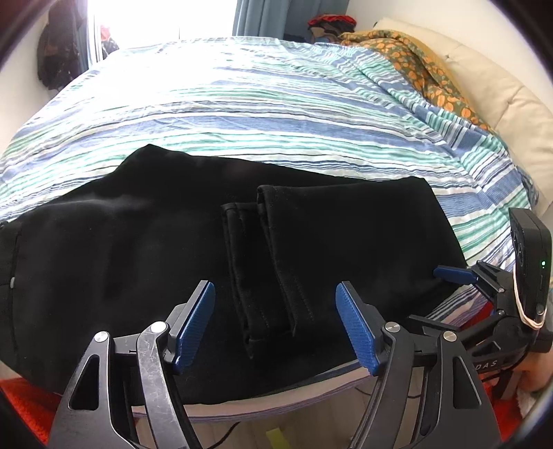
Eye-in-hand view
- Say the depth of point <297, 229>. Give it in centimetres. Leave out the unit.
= 17.0
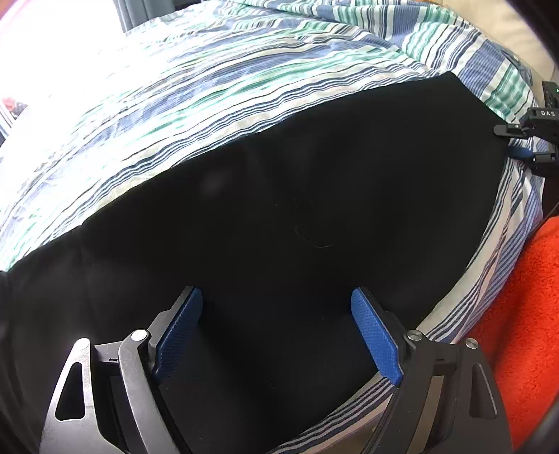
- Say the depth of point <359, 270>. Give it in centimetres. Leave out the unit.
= 11.9
